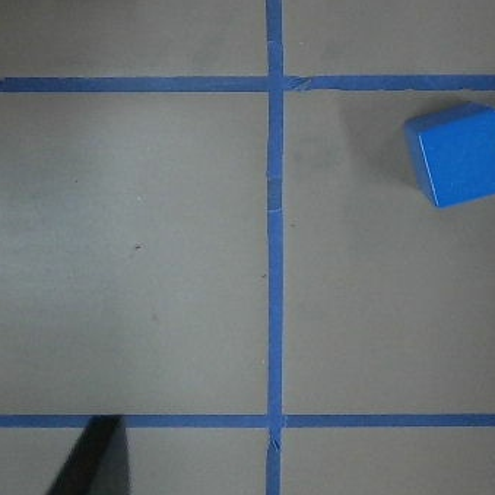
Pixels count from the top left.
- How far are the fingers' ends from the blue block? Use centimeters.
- Around 26.4 centimeters.
